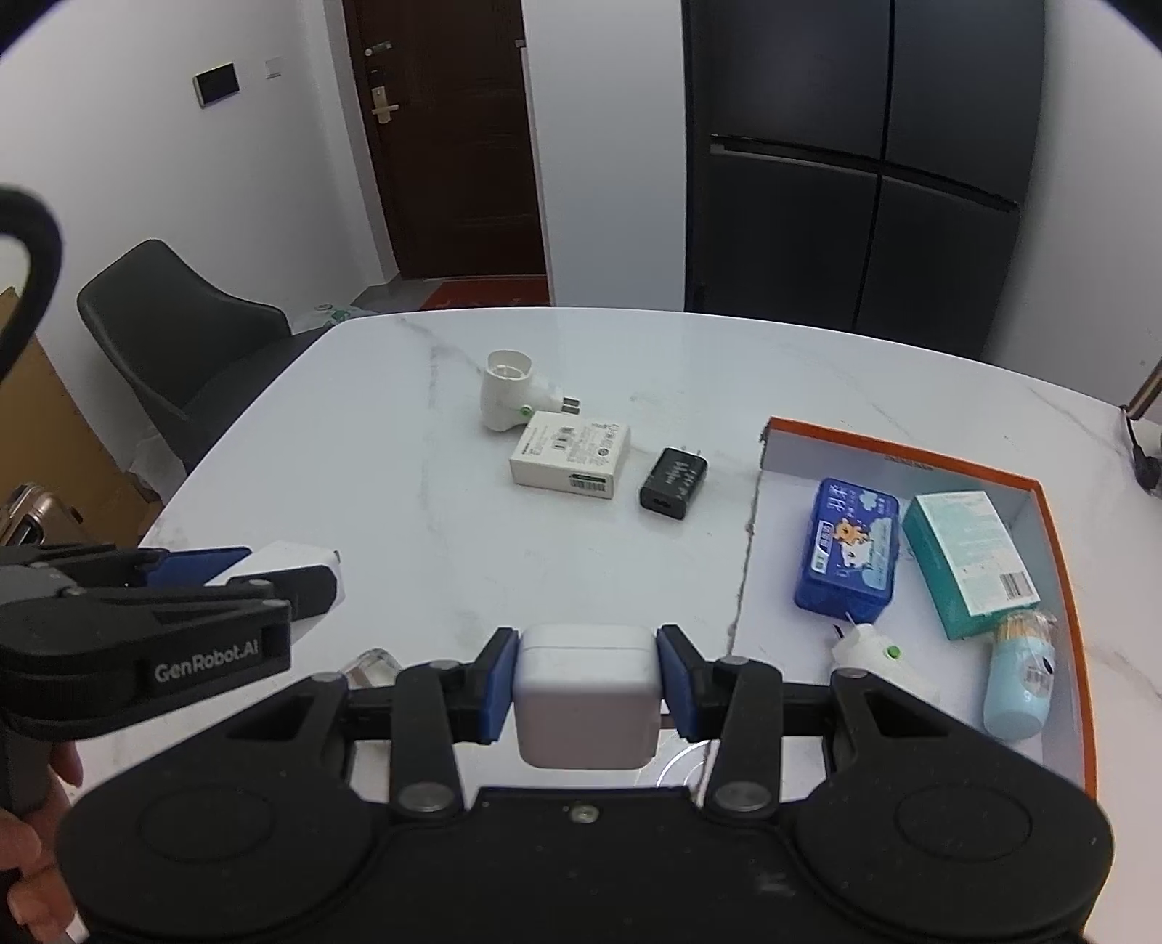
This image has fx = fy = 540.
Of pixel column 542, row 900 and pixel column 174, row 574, pixel column 174, row 574 is lower.
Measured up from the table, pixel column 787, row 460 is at 0.7 inches.
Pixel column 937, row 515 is 1.3 inches above the table.
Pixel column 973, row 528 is 1.3 inches above the table.
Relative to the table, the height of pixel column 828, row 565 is 1.3 inches.
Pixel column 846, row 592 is 1.2 inches above the table.
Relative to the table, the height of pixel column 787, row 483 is 0.0 inches.
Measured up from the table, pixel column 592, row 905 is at 8.9 inches.
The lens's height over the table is 11.1 inches.
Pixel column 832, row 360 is 0.0 inches above the table.
